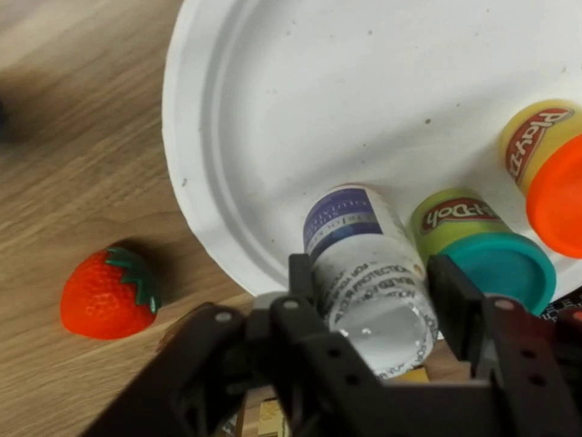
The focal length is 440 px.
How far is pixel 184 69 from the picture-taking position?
16.7 centimetres

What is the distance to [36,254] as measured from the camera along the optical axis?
0.793 ft

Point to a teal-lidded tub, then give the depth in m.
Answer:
(500, 267), 0.172 m

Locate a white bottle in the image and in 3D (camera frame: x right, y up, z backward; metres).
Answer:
(365, 267), at (0.025, -0.016, -0.149)

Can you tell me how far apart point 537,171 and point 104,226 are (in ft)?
0.654

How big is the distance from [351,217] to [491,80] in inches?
3.26

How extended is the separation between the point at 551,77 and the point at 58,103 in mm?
211

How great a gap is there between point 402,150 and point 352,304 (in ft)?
0.294

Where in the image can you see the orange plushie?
(103,297)

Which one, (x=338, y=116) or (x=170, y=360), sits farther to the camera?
(x=338, y=116)

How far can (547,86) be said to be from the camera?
0.608 feet

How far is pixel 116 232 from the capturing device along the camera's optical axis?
23.2 centimetres

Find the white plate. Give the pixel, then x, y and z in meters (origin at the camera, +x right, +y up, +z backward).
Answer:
(373, 91), at (0.035, 0.054, -0.189)

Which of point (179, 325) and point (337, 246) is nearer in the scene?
point (337, 246)

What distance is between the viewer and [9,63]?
0.190 m

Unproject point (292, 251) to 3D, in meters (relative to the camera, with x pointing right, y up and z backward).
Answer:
(0.001, -0.017, -0.226)

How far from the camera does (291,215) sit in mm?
220

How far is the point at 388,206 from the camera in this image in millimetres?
195

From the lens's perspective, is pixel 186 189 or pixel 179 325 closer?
pixel 186 189

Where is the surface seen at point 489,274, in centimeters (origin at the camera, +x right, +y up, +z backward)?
(7.8, -2.2, -17.4)

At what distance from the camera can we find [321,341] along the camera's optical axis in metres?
0.100
